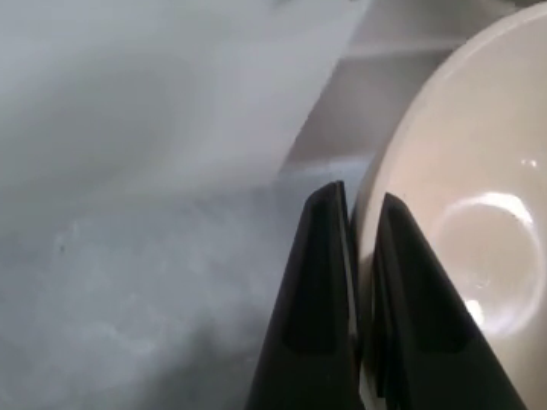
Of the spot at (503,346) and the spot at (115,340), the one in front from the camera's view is the spot at (503,346).
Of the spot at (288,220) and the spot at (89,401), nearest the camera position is the spot at (89,401).
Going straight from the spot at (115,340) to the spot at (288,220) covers 30.5 cm.
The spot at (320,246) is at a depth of 9.8 cm.
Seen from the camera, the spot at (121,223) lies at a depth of 73.4 cm.
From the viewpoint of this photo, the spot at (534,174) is 16.5 cm away.
